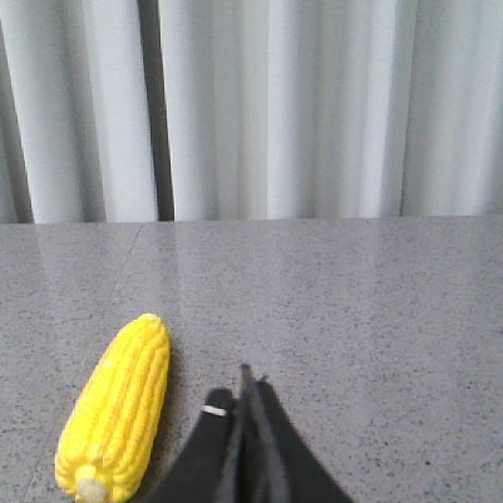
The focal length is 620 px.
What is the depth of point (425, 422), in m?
0.408
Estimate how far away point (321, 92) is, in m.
0.719
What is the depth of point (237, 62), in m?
0.705
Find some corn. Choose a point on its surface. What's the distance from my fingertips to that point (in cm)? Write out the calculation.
Where the fingertips would meet: pixel (247, 433), depth ≈ 11.7 cm
Corn: pixel (103, 453), depth ≈ 32.6 cm
Ahead = object depth − fingertip depth = 32.6 − 11.7 = 20.9 cm
Right of the fingertips ≈ -7.0 cm
Down from the fingertips ≈ 6.8 cm
Straight-line distance = √(ahead² + right² + down²) = √(20.9² + (-7.0)² + 6.8²) = 23.1 cm
